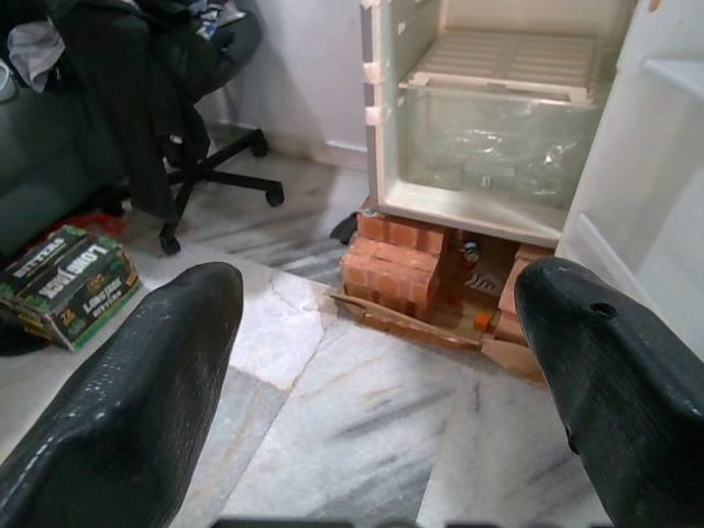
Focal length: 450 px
Tell me how far into the scene pixel <651, 252> sits, measured from the camera. Use inches. 22.6 inches
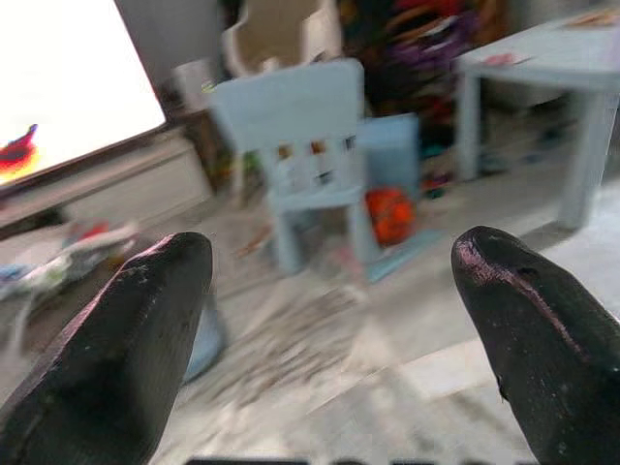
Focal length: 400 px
Tell me how far into the scene pixel <34, 297> sits, measured from the camera. Use inches. 40.9 inches
